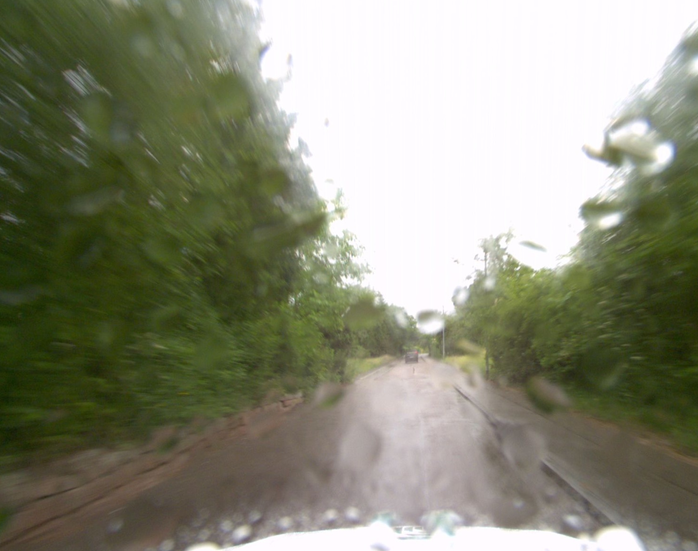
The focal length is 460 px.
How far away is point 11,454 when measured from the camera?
4.14 meters

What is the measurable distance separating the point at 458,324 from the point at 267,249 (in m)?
41.2

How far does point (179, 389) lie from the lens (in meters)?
6.35

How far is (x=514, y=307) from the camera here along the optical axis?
486 inches

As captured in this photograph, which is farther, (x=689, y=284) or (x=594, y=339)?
(x=594, y=339)

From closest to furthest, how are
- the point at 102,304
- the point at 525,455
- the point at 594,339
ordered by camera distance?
the point at 102,304 → the point at 525,455 → the point at 594,339

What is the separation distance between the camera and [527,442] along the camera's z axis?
639 centimetres

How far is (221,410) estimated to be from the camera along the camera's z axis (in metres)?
7.40

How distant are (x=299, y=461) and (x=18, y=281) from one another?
408cm

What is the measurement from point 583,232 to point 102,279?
7.19 m

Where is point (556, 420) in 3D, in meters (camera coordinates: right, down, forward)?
(3.99, 2.70, 8.04)

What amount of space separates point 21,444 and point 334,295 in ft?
43.4

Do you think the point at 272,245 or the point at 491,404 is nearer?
the point at 272,245

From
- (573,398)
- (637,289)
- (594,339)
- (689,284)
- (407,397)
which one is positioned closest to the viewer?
(689,284)

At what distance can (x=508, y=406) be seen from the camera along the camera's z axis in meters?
10.6

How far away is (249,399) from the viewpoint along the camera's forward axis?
9140 millimetres

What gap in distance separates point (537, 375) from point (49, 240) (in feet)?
39.7

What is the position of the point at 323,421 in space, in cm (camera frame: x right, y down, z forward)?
(-52, 323, 1003)

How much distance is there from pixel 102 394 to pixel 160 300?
220 cm

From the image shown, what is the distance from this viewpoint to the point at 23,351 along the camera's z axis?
12.9 feet

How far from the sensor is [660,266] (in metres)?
5.70

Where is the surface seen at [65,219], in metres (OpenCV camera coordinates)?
(-2.67, -0.48, 4.96)

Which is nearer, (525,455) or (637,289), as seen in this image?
(525,455)
